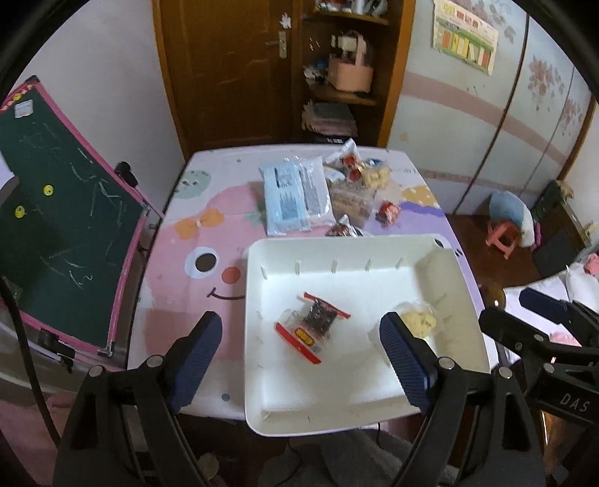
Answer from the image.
<question>Say the depth of the spot at [329, 113]. Report lengths in inches. Answer in a sentence.</question>
<answer>Measured from the camera, the spot at [329, 113] is 45.5 inches away.</answer>
<question>Distance of the spot at [226, 373] from the lens in inches? Answer in a sentence.</question>
<answer>The image puts the spot at [226, 373] at a depth of 11.1 inches.</answer>
<question>If you stretched a string from the spot at [329, 113] straight to the spot at [262, 346], how long would it be in inches? Answer in a sentence.</question>
<answer>The estimated distance from the spot at [262, 346] to the spot at [329, 113] is 50.9 inches.</answer>
<question>I'd like the distance from the camera to the spot at [169, 379]. Report lengths in inches. Answer in a sentence.</question>
<answer>Measured from the camera, the spot at [169, 379] is 2.5 inches away.</answer>
<question>Out of the spot at [203, 326] and the spot at [311, 73], which one is the farther away? Answer in a sentence.</question>
<answer>From the camera's viewpoint, the farther of the spot at [203, 326] and the spot at [311, 73] is the spot at [311, 73].</answer>
<question>I wonder if the spot at [217, 263] is further away from the camera than the spot at [262, 346]. Write 1 for yes and 0 for no.</question>
<answer>1</answer>
